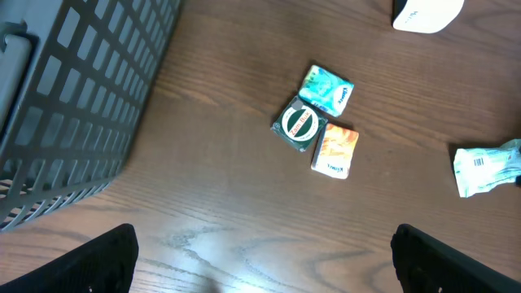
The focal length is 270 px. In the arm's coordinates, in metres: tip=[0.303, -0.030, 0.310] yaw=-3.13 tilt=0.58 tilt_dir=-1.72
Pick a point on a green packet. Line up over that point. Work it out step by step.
Green packet: at (299, 124)
Spot straight below the gripper: (240, 191)
Gap right in the image ≈ 0.086 m
Gap up in the image ≈ 0.100 m
Image right, in the arm's axes = (cos(yaw), sin(yaw)) = (cos(-3.13), sin(-3.13)) = (-1.000, -0.012)
Image up, in the arm's axes = (-sin(yaw), cos(yaw)) = (0.012, -1.000)
Move = gap right · image right + gap up · image up = 0.086 · (-1.000, -0.012) + 0.100 · (0.012, -1.000) = (-0.085, -0.101) m
Target = tip + move = (0.303, -0.030) + (-0.085, -0.101) = (0.218, -0.131) m
Distance to move = √((-0.085)² + (-0.101)²) = 0.132 m
Lined up before the move (within 0.02 m)? 0.132 ≥ 0.02, so no
